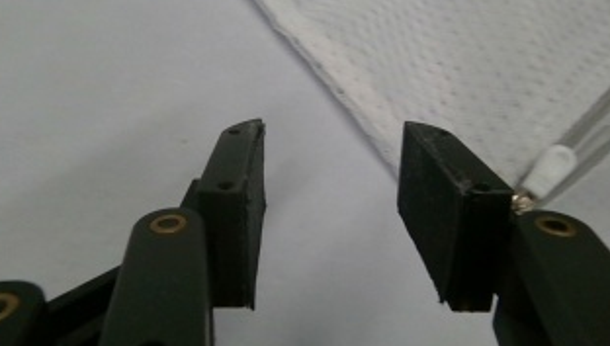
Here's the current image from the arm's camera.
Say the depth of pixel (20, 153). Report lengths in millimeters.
121 mm
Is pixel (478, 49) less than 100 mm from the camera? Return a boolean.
false
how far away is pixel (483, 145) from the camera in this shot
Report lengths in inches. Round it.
7 in
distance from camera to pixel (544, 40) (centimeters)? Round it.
21 cm
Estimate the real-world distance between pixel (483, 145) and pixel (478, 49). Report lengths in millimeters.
48 mm
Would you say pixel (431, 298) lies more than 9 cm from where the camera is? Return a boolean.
true
